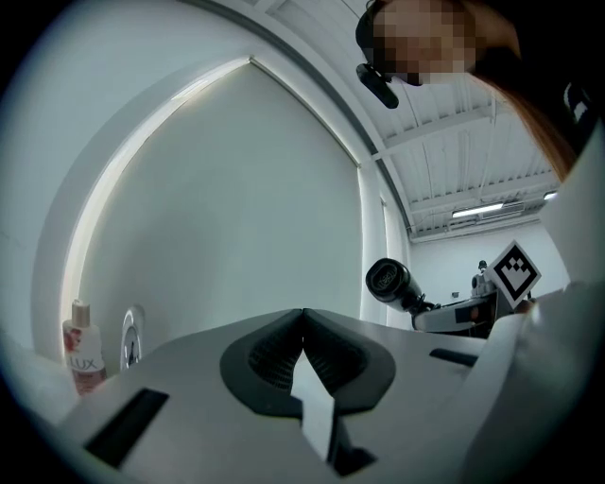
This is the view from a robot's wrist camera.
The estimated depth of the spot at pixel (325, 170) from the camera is 105.7 centimetres.
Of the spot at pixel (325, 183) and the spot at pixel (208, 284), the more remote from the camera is the spot at pixel (325, 183).
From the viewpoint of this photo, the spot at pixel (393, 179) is 194.6 centimetres away.
